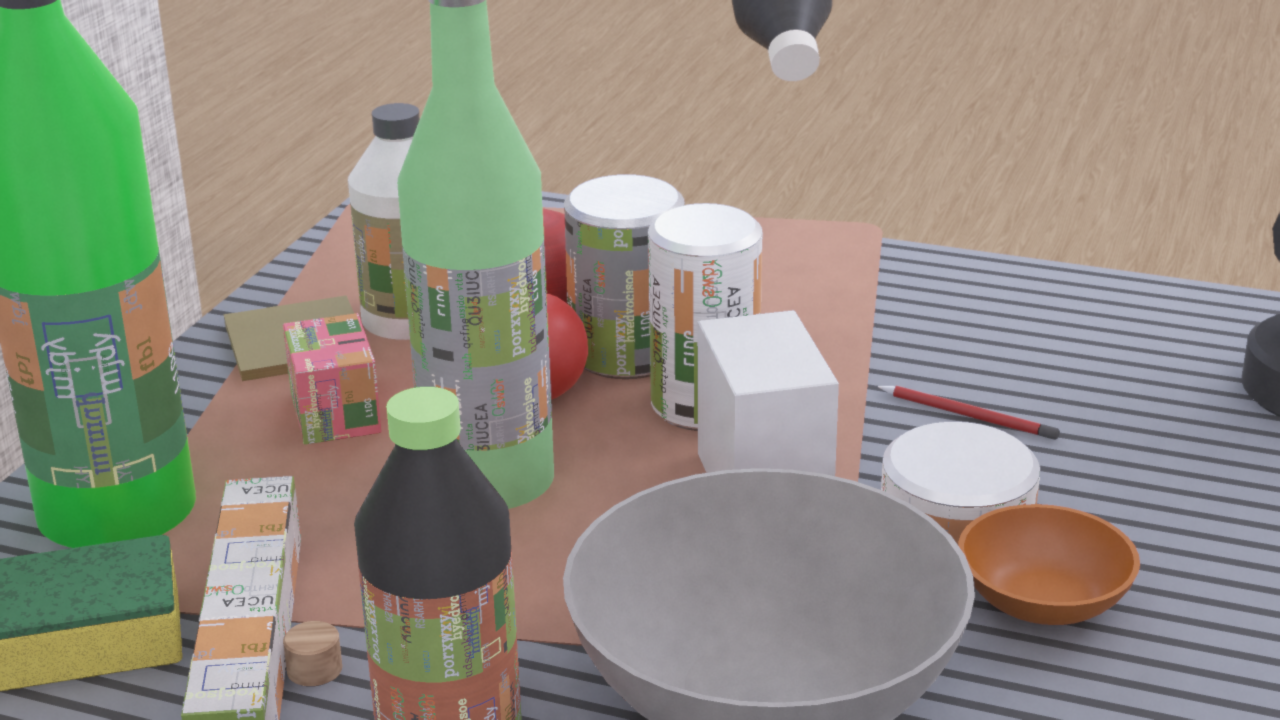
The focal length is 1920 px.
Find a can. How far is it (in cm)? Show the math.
Position in the image: (614, 268)
Edges: (590, 371), (630, 176)
Span in the image = √((630 − 590)² + (371 − 176)²) = 199 px
Actual span ≈ 12.4 cm
Depth = focal length × actual span ÷ span in the image = 1920 × 12.4 ÷ 199 = 119.6 cm
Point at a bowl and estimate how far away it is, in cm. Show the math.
Position in the image: (768, 598)
Edges: (564, 594), (973, 594)
Span in the image = 973 − 564 = 409 px
Actual span ≈ 18.9 cm
Depth = focal length × actual span ÷ span in the image = 1920 × 18.9 ÷ 409 = 88.7 cm
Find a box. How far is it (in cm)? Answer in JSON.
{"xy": [764, 396], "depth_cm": 100.8}
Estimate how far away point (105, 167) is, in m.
0.952
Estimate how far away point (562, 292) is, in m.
1.236
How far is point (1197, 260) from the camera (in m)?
2.710
